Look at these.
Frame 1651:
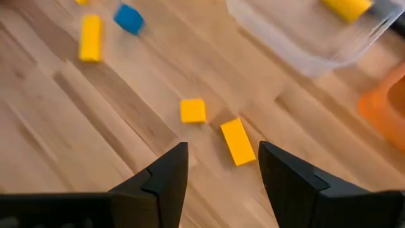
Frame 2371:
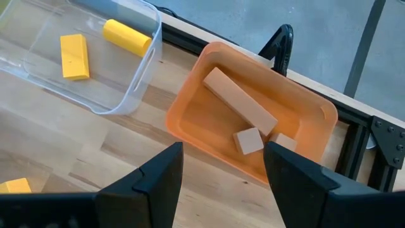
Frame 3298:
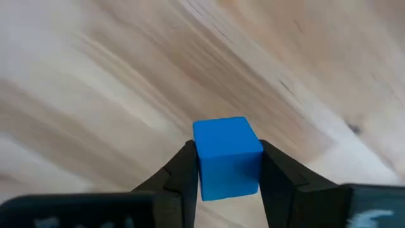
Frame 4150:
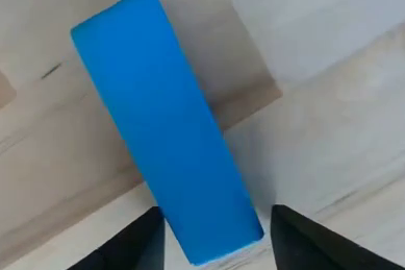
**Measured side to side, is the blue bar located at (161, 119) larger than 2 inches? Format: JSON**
{"answer": false}

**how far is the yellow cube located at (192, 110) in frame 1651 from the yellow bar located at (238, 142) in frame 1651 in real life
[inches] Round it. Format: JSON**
{"answer_in": 3}

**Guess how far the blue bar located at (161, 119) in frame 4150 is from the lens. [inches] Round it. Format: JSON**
{"answer_in": 3}

